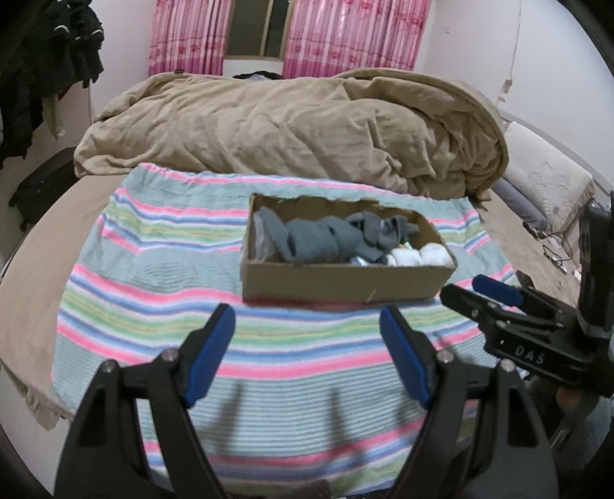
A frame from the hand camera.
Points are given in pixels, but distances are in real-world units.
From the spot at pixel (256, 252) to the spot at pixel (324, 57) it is 108 in.
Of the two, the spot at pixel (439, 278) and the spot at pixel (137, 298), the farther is the spot at pixel (439, 278).
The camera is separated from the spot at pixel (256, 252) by 9 in.
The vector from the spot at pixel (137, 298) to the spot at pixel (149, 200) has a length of 8 in.
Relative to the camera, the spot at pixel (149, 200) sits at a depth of 13 in.
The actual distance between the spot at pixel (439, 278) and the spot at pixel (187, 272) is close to 12 in.
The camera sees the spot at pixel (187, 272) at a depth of 10 in.
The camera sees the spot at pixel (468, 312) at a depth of 5 in.
